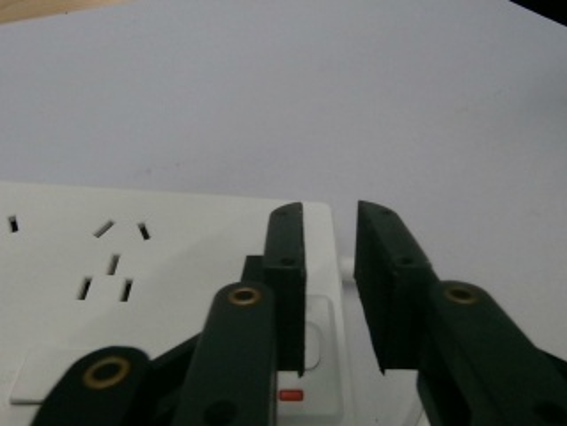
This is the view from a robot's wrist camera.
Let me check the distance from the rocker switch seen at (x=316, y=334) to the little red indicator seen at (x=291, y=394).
20 mm.
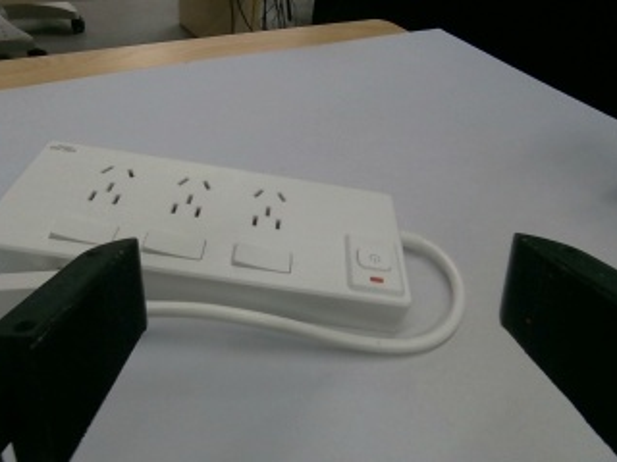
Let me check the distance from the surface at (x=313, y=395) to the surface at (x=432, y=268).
115 mm.
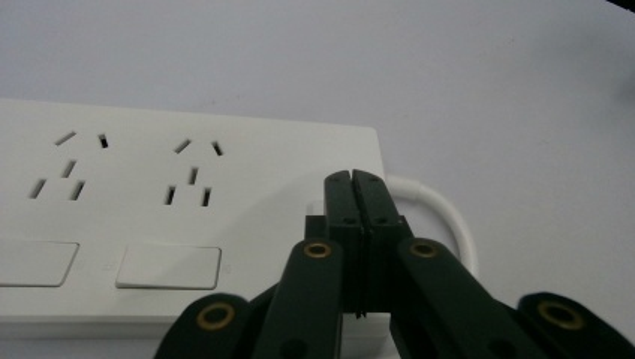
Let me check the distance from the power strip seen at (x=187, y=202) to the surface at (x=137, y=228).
18 mm.
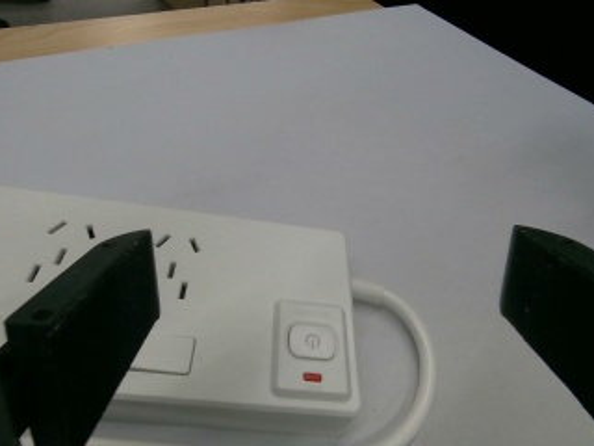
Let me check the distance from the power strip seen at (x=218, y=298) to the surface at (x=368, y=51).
329 mm.
